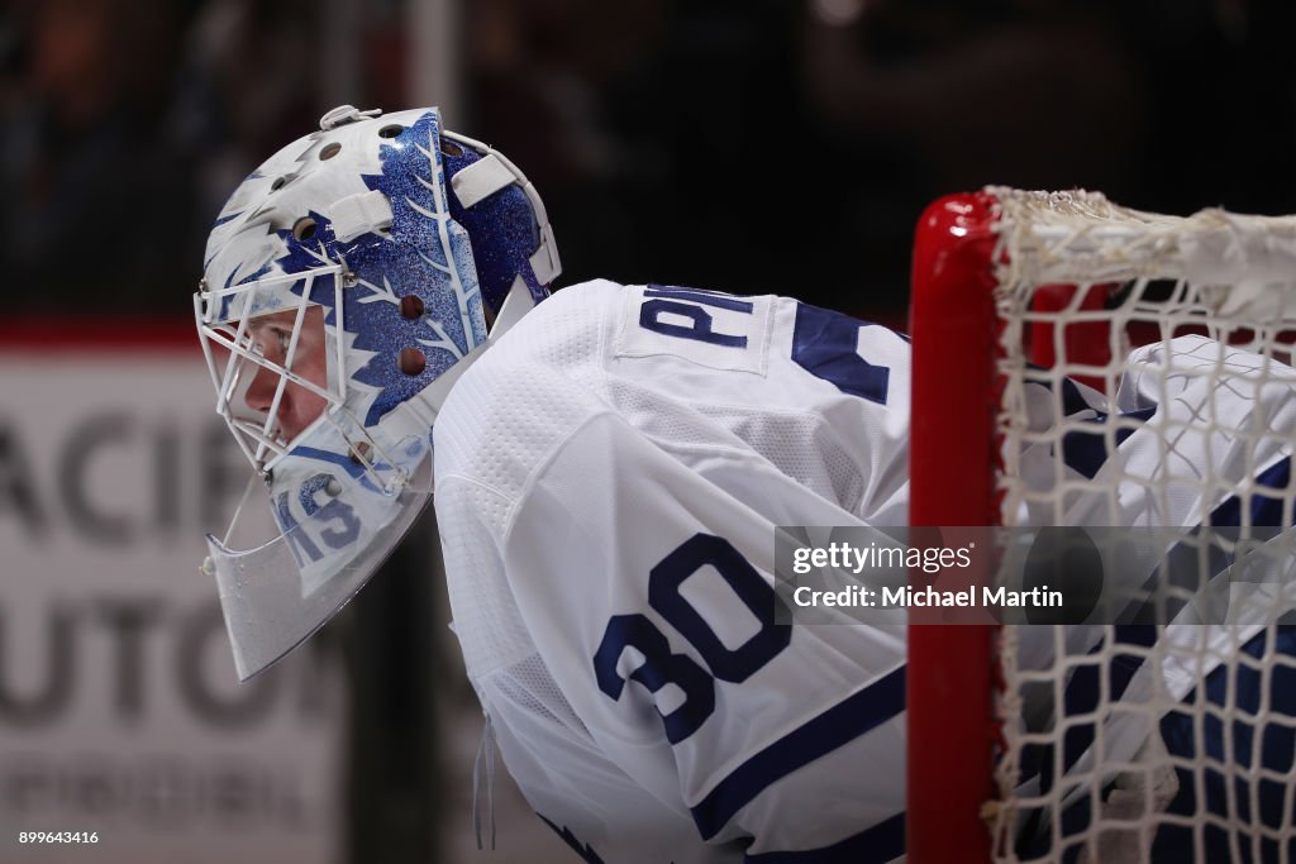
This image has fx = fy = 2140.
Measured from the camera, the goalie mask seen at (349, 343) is five feet away.
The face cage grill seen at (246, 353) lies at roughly five feet from the camera.
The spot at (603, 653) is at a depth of four feet.
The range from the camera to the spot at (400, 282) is five feet.
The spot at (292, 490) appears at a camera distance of five feet.
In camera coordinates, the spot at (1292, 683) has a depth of four feet.
